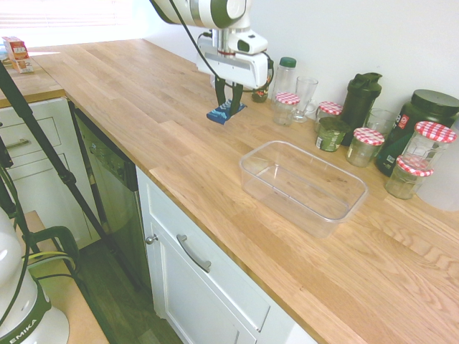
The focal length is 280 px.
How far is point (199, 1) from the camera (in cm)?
49.6
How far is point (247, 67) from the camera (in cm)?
63.9
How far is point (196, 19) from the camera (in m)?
0.53
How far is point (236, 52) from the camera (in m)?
0.62
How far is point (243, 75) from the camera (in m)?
0.65
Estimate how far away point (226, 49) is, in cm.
62.0
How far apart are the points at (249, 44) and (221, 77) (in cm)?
13.5
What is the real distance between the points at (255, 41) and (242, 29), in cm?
3.7
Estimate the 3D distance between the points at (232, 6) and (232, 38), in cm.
9.2
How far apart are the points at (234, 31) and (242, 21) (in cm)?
2.5
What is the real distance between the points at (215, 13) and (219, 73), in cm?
19.7
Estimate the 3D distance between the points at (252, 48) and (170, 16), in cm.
17.7
